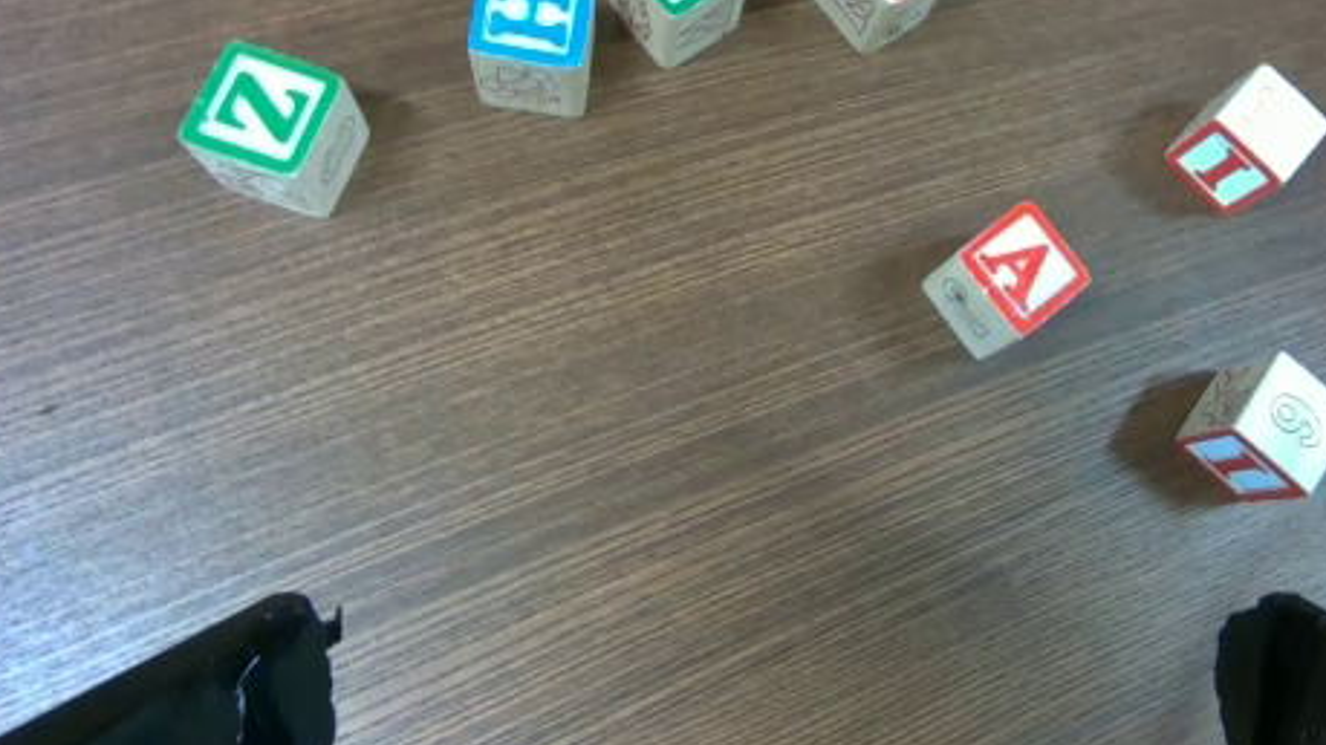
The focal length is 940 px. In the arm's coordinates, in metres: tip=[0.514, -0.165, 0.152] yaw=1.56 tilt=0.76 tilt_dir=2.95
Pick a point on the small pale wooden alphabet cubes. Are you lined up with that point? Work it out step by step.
Small pale wooden alphabet cubes: at (1024, 278)
Where the gripper would land if lowered straight down: (680, 610)
Offset right in the picture: about 0.088 m
Offset up in the picture: about 0.089 m
Picture right, in the arm's axes = (cos(yaw), sin(yaw)) = (cos(1.56), sin(1.56)) = (0.011, 1.000)
Picture up, in the arm's axes = (-sin(yaw), cos(yaw)) = (-1.000, 0.011)
Move = offset right * picture right + offset up * picture up = 0.088 * (0.011, 1.000) + 0.089 * (-1.000, 0.011) = (-0.088, 0.089) m
Target = tip + move = (0.514, -0.165) + (-0.088, 0.089) = (0.426, -0.076) m
Distance to move = sqrt((-0.088)^2 + 0.089^2) = 0.125 m
Lined up (within 0.02 m)? 0.125 >= 0.02, so no
